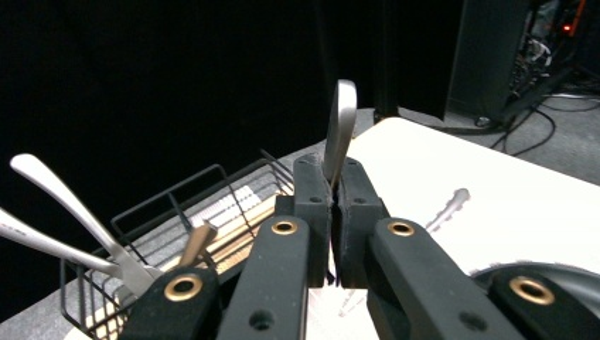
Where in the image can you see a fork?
(340,128)

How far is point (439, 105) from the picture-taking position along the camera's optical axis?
133.3 centimetres

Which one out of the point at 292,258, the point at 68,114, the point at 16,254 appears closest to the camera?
the point at 292,258

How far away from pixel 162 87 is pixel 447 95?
1.105 meters

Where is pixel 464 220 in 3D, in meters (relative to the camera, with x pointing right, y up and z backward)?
(0.201, -0.061, -0.371)

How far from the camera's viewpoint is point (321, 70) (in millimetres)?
1281

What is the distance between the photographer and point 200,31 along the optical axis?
94.1 centimetres

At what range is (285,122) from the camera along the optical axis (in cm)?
128.4

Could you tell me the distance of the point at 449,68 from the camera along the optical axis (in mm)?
1210

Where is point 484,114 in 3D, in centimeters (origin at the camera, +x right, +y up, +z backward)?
(86.9, 26.1, -143.3)

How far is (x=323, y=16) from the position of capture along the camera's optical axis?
117.4cm

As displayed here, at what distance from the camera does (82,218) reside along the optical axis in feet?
0.883

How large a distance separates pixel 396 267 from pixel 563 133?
173.9cm

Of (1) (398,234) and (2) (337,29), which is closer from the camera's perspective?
(1) (398,234)

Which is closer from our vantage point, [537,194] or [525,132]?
[537,194]

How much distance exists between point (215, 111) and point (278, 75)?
10.87 inches

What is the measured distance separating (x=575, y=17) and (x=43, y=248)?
2.058 m

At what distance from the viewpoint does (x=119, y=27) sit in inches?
32.02
